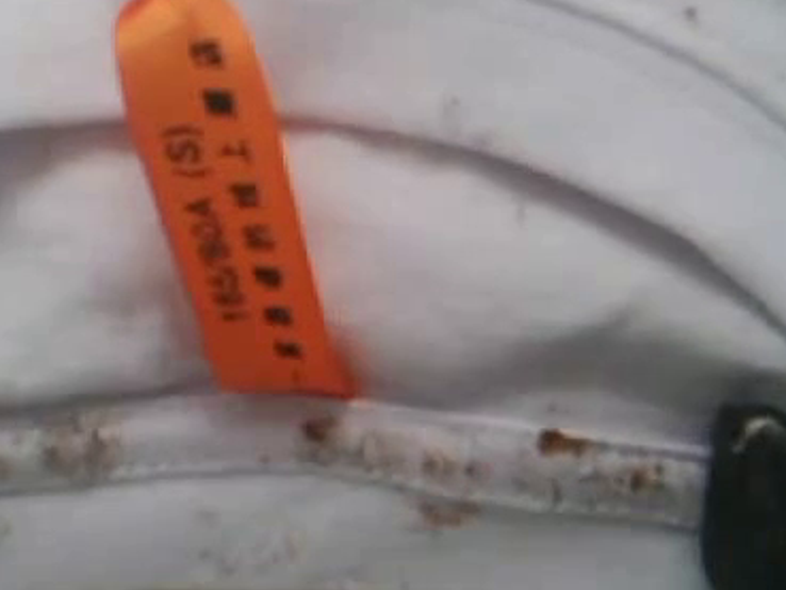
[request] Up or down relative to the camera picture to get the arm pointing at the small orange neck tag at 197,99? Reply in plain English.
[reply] Go up.
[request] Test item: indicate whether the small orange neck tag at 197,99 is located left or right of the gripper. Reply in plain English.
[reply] Pretty sure it's left.
